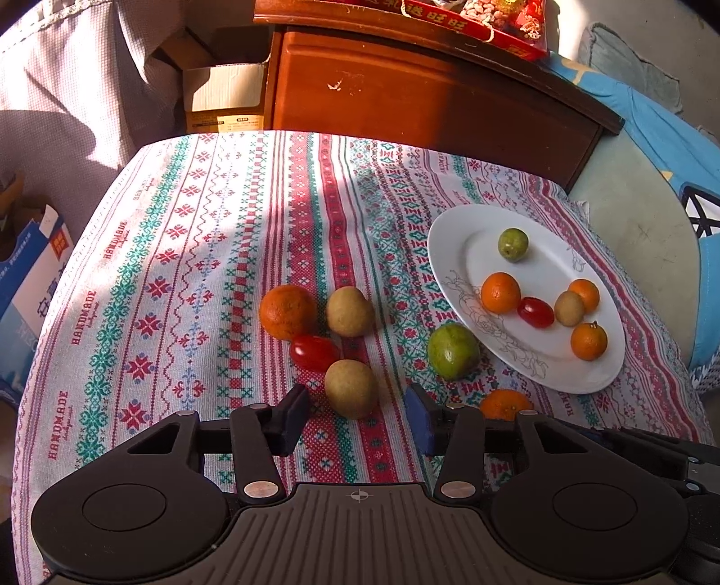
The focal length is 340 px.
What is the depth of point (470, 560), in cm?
4.1
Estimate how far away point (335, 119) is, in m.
0.334
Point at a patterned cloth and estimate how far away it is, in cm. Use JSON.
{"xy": [153, 330], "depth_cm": 17.0}
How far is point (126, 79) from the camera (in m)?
0.277
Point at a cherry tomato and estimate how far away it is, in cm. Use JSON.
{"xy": [311, 352], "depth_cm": 17.3}
